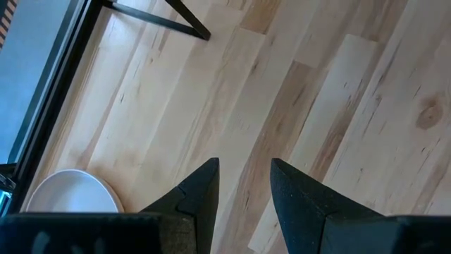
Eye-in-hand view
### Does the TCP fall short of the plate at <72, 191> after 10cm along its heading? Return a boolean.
true

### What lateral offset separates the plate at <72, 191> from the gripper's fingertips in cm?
left by 25.6cm

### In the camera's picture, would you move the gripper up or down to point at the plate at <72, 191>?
down

